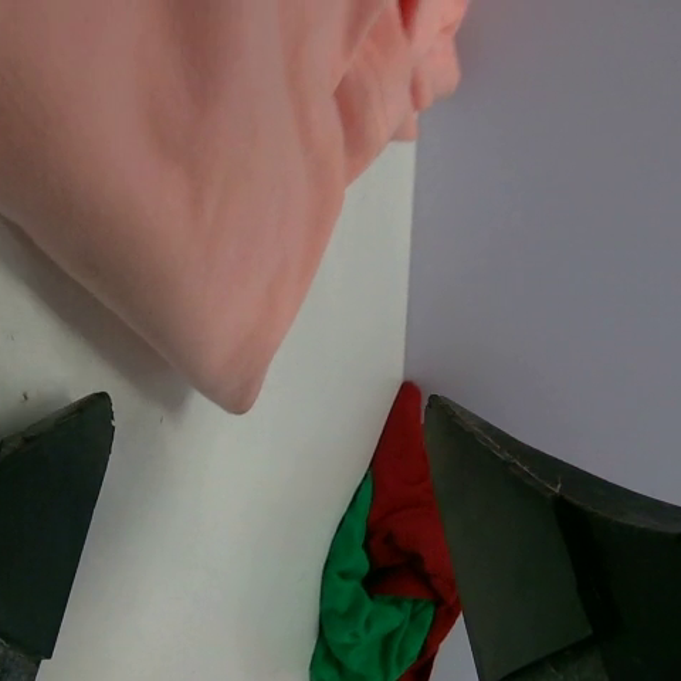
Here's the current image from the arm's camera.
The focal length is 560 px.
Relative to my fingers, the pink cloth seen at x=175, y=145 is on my left.
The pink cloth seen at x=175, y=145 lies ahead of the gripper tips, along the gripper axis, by 3 cm.
